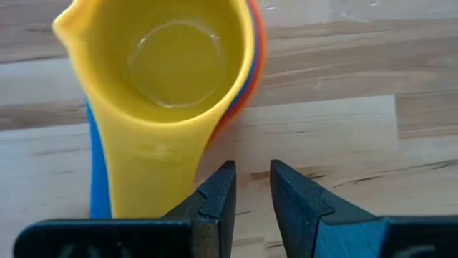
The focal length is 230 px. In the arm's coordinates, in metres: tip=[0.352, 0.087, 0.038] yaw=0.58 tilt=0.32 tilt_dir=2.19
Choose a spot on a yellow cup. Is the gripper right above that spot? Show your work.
Yellow cup: at (161, 52)
Where the gripper would land: (250, 154)
Gap right in the image ≈ -0.055 m
Gap up in the image ≈ 0.064 m
Image right, in the arm's axes = (cos(yaw), sin(yaw)) = (cos(0.58), sin(0.58)) = (0.836, 0.548)
Image up, in the arm's axes = (-sin(yaw), cos(yaw)) = (-0.548, 0.836)
Move = gap right × image right + gap up × image up = -0.055 × (0.836, 0.548) + 0.064 × (-0.548, 0.836) = (-0.081, 0.023) m
New position = tip + move = (0.352, 0.087) + (-0.081, 0.023) = (0.271, 0.110) m
Length of the move = √((-0.081)² + 0.023²) = 0.084 m
Lined up (within 0.02 m)? 0.084 ≥ 0.02, so no
